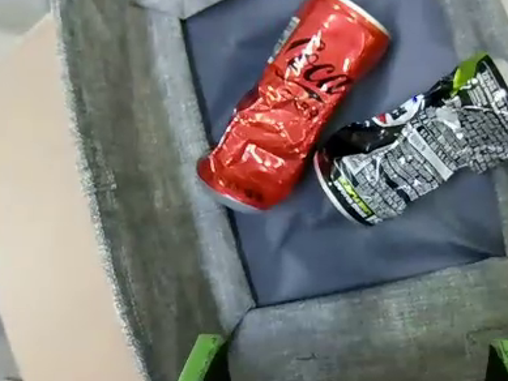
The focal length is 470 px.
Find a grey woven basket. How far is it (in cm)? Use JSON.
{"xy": [142, 148], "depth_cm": 26.9}
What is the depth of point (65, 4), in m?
0.22
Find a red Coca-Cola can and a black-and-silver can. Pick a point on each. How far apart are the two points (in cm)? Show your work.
Red Coca-Cola can: pixel (290, 98), depth ~ 23.7 cm
Black-and-silver can: pixel (430, 142), depth ~ 22.3 cm
Difference in the image plane ~ 7.3 cm
Depth difference = 23.7 - 22.3 = 1.4 cm
Straight-line distance = sqrt(difference in the image plane**2 + depth difference**2) = sqrt(7.3**2 + 1.4**2) = 7.4 cm
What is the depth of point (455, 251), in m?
0.26
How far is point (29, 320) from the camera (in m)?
0.42
